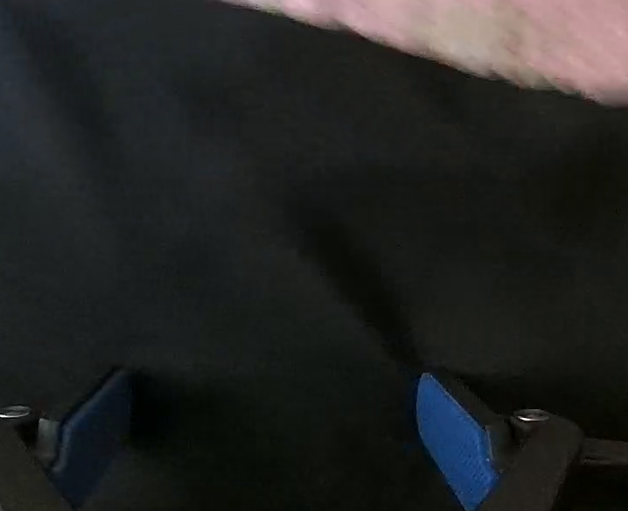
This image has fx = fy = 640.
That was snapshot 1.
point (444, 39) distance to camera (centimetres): 21.3
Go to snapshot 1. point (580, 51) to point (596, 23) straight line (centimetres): 2.1
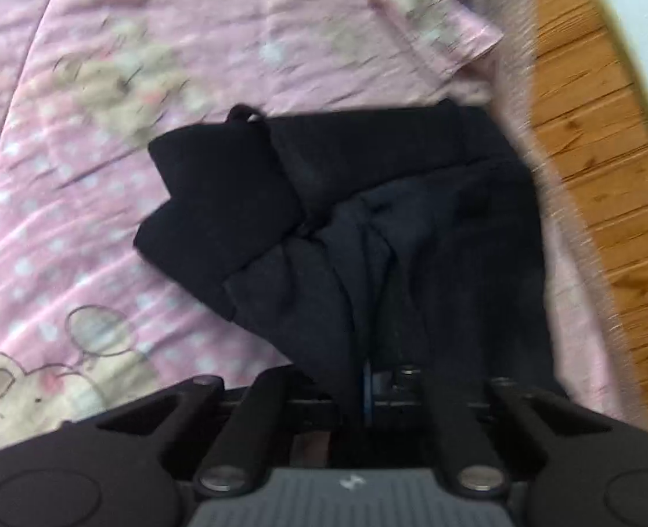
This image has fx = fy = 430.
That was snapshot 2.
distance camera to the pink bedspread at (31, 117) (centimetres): 11.3
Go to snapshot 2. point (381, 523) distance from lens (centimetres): 5.0
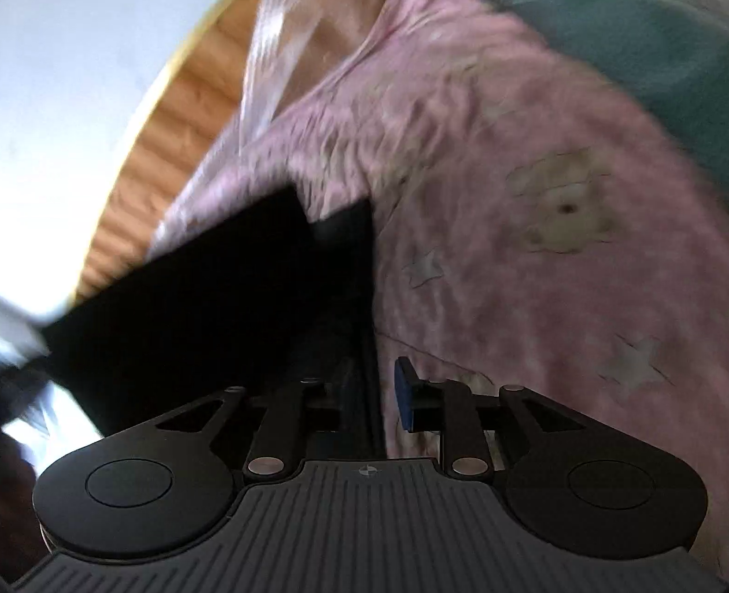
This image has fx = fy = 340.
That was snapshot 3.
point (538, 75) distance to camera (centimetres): 19.0
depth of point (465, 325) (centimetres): 17.0
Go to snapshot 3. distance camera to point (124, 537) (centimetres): 3.5
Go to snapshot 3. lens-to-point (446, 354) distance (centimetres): 17.1
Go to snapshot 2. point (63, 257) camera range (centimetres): 11.2
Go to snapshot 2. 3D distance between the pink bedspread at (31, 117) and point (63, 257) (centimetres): 4.9
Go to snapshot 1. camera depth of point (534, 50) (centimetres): 21.5
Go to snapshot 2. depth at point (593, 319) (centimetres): 63.1
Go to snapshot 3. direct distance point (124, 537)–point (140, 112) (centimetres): 67.6
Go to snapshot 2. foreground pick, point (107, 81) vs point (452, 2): point (107, 81)
